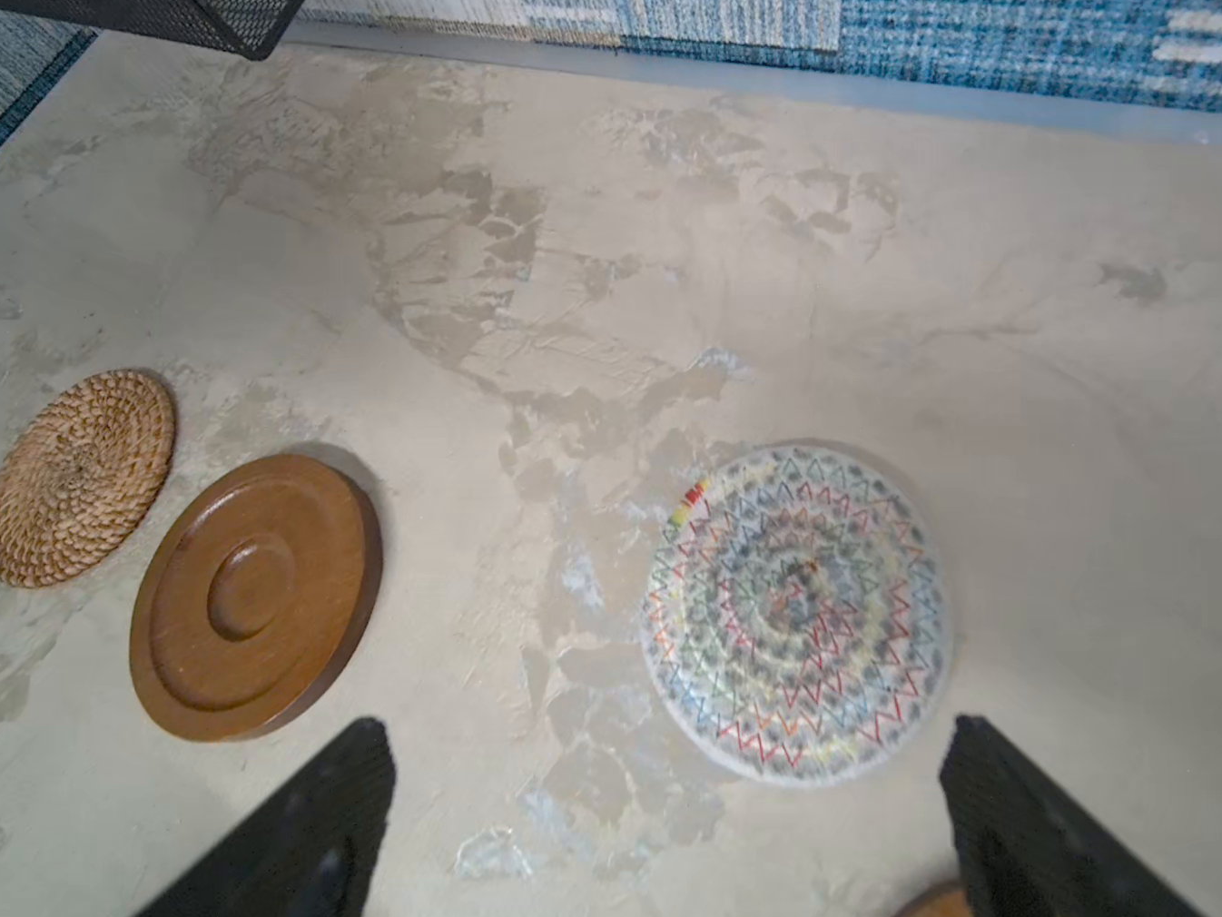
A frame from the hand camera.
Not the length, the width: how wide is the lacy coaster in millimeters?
around 107 mm
